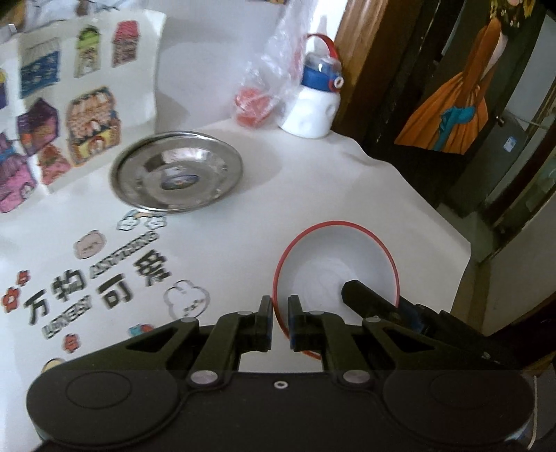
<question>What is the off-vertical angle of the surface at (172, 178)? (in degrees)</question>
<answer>Around 88°</answer>
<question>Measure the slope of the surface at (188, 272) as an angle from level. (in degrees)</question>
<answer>Around 0°</answer>
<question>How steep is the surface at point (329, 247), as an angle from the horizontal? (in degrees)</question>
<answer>Around 57°</answer>
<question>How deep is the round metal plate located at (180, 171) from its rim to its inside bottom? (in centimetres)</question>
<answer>Around 2.5 centimeters</answer>
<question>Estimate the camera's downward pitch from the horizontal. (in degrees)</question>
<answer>Around 48°</answer>
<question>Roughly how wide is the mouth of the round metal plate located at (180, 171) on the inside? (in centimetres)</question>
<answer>Around 15.5 centimeters</answer>
